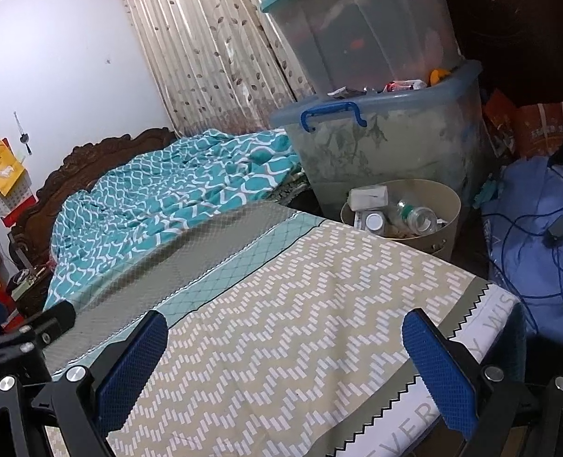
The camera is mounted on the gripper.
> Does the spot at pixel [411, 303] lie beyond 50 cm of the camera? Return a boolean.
false
